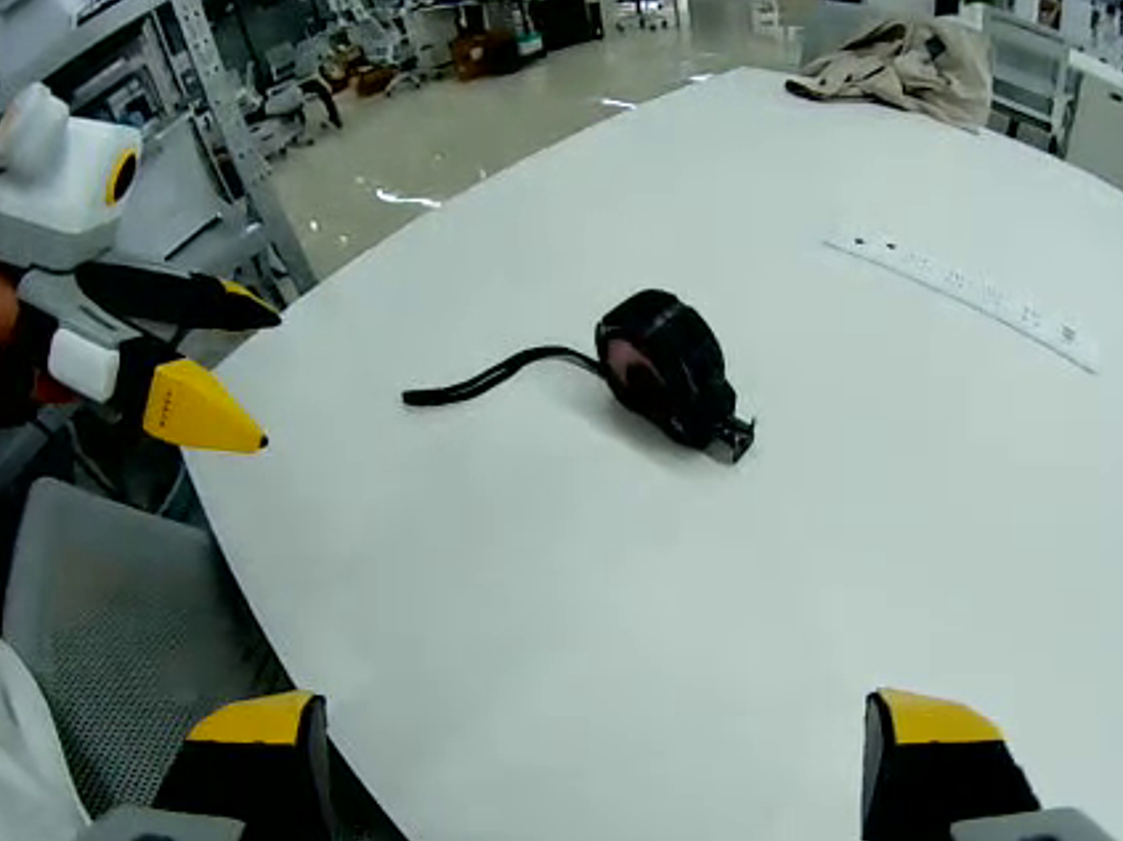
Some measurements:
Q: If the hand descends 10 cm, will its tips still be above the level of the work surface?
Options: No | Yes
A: Yes
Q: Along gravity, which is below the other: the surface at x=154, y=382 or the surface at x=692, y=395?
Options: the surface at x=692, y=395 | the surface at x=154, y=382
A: the surface at x=692, y=395
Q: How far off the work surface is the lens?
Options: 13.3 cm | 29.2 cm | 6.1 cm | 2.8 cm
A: 29.2 cm
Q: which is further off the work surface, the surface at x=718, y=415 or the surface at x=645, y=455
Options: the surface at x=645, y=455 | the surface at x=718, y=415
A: the surface at x=718, y=415
